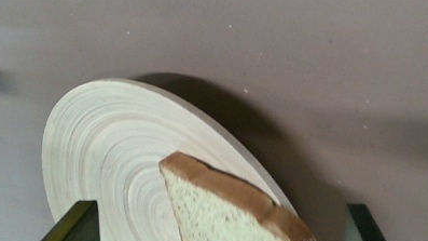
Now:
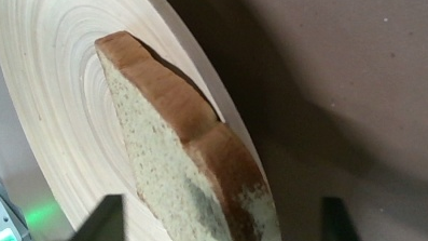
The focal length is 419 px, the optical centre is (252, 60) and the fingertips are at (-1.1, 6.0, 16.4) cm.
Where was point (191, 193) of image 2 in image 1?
out of view
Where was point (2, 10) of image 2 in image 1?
[54, 148]
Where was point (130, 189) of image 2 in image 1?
out of view
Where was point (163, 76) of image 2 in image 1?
[226, 180]
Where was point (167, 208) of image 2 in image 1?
out of view
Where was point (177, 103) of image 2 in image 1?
[246, 197]
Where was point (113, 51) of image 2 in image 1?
[179, 168]
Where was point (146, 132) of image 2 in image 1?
[215, 222]
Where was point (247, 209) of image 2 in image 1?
out of view
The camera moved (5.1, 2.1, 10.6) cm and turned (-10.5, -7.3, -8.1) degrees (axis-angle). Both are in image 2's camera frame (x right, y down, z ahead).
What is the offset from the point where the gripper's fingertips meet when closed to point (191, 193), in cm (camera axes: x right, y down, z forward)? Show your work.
Match in image 1: out of view, so can't triangulate
Depth by eye ≈ 16.8 cm
Right of the camera = (x - centre x) * depth / focal length = (191 - 252) * 16.8 / 419 = -2.4 cm
Down from the camera = (y - centre y) * depth / focal length = (193 - 60) * 16.8 / 419 = 5.3 cm
Offset = (right, down, depth) - fingertips = (-2.4, 5.3, 16.8) - (-1.1, 6.0, 16.4) = (-1.3, -0.7, 0.4) cm
Is that point where the fingertips would close? maybe
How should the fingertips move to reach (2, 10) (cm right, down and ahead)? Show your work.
Match in image 1: (54, 148)
Lens distortion: small
Corrected for the turn = (54, 148) rotated by (10.5, 7.3, 8.1) degrees = (114, 45)
Parallax in x = 114 - 2 = 112 px
Pixels from centre = 114 - 252 = -138 px
Depth = (focal length * move right - pixels from centre * move ahead) / parallax = (419 * 5.1 - (-138) * 10.6) / 112 = (2136.9 - (-1462.8)) / 112 = 3599.7 / 112 = 32.1 cm
Right of the camera ≈ -19.4 cm
Down from the camera ≈ -3.9 cm
Offset = (right, down, depth) - fingertips = (-19.4, -3.9, 32.1) - (-1.1, 6.0, 16.4) = (-18.3, -9.9, 15.7) cm
Is that point where the fingertips would close? no
